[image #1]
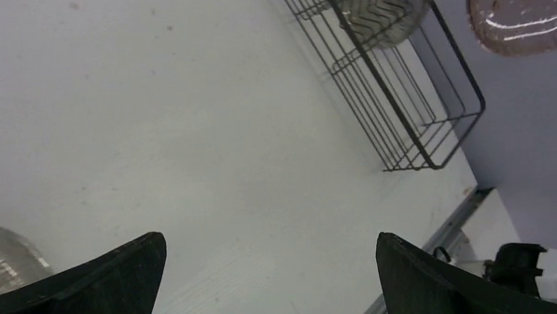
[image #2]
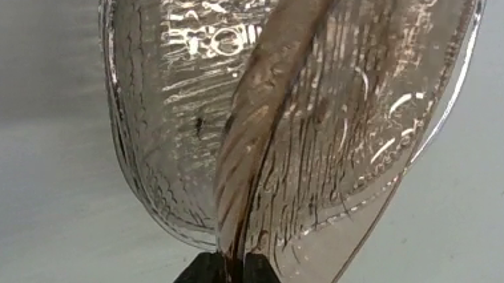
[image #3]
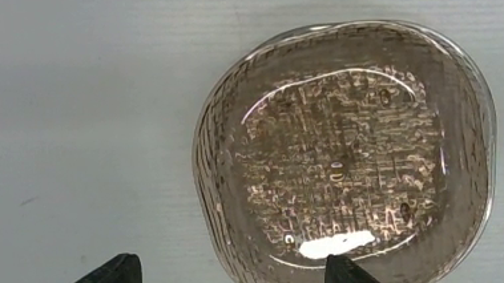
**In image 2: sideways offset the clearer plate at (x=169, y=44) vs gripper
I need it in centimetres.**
left by 2.0 cm

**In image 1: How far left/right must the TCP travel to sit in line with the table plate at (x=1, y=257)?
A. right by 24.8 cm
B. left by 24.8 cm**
B

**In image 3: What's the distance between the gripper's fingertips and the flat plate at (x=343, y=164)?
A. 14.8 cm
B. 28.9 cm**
A

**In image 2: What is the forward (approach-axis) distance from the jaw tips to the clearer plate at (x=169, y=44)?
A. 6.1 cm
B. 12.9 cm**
A

